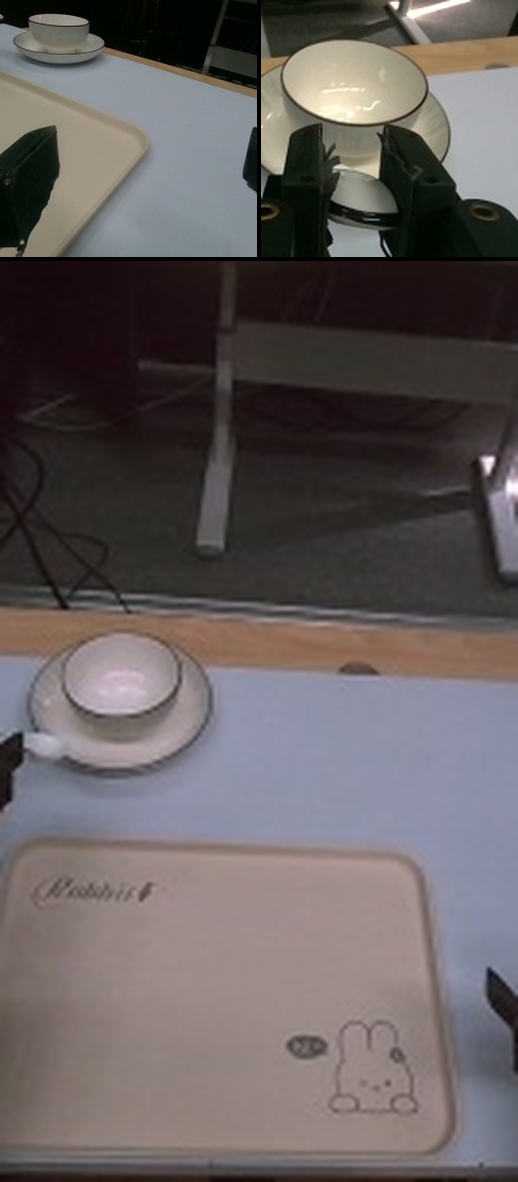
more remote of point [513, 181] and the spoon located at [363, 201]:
point [513, 181]
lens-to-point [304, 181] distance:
7.8 cm
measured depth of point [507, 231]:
7.2 cm
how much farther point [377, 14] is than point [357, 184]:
185.7 cm
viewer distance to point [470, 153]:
35.4 cm
